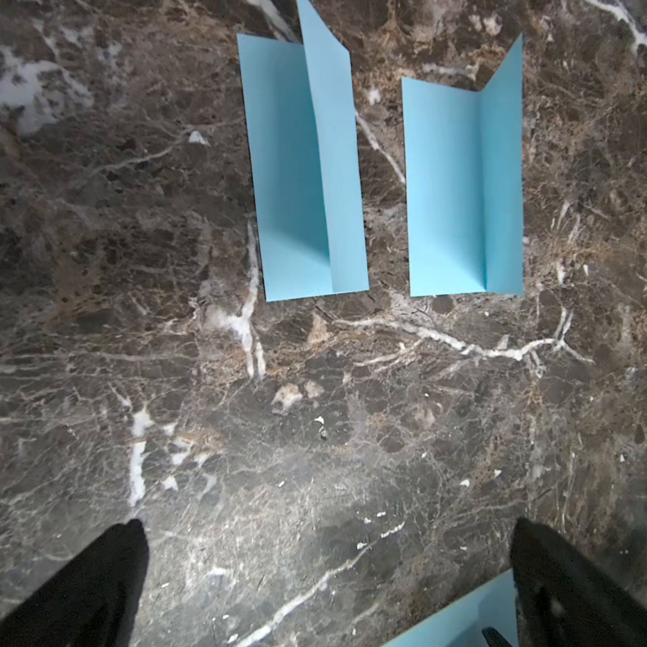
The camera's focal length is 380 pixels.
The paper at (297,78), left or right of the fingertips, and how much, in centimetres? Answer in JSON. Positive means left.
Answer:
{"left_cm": 1.7}
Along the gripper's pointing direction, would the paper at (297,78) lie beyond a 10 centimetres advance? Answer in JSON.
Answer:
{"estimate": true}
